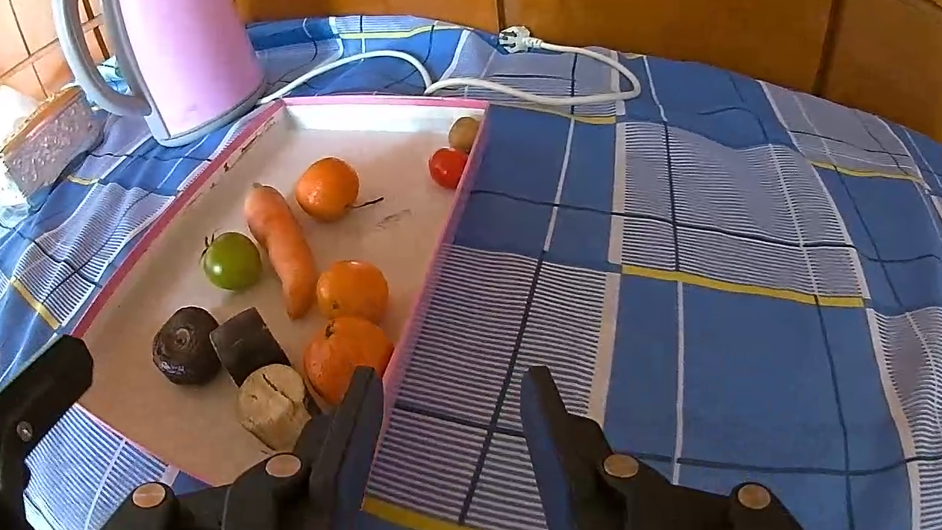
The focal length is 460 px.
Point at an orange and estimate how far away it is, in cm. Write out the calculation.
Location: (354, 288)
Edges: (316, 286), (388, 294)
Span in pixels = √((388 - 316)² + (294 - 286)²) = 72 px
True span ≈ 3.4 cm
Distance = focal length · true span / span in pixels = 460 · 3.4 / 72 = 21.7 cm
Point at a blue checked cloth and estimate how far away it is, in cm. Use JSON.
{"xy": [778, 288], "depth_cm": 21.4}
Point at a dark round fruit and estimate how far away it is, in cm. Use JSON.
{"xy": [184, 355], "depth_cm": 19.2}
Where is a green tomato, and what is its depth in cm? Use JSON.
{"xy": [230, 254], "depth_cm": 23.3}
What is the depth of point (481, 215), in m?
0.282
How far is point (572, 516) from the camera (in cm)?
6.7
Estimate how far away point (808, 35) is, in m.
0.348
